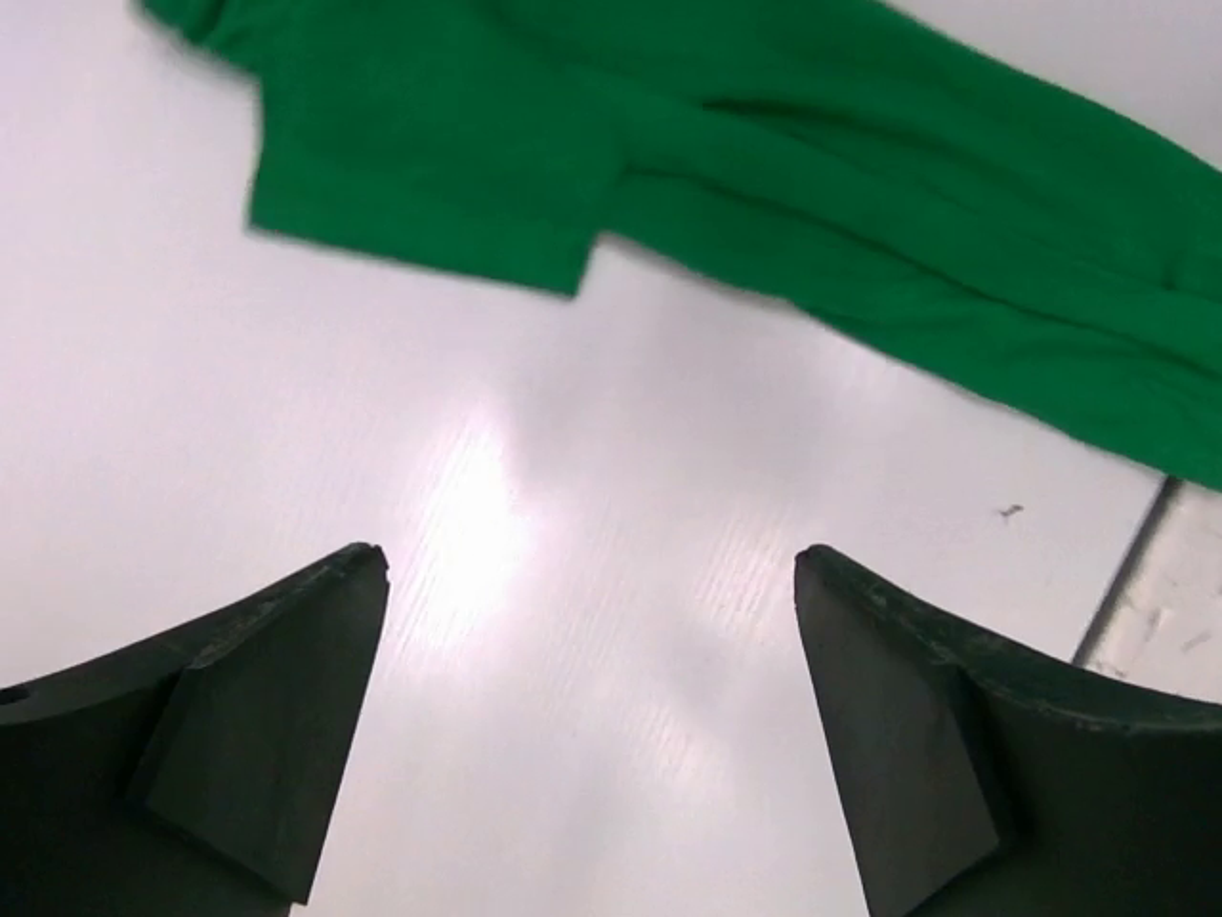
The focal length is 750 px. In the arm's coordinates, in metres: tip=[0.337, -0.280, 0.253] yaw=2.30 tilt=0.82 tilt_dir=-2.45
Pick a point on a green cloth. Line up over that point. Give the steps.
Green cloth: at (829, 157)
Spot straight below the gripper: (588, 467)
Error right in the image ≈ 0.117 m
Error up in the image ≈ 0.148 m
Image right, in the arm's axes = (cos(yaw), sin(yaw)) = (cos(2.30), sin(2.30)) = (-0.666, 0.746)
Image up, in the arm's axes = (-sin(yaw), cos(yaw)) = (-0.746, -0.666)
Move = error right × image right + error up × image up = 0.117 × (-0.666, 0.746) + 0.148 × (-0.746, -0.666) = (-0.188, -0.011) m
Goal = tip + move = (0.337, -0.280) + (-0.188, -0.011) = (0.149, -0.291) m
Length of the move = √((-0.188)² + (-0.011)²) = 0.188 m
Lined up before the move (within 0.02 m)? 0.188 ≥ 0.02, so no
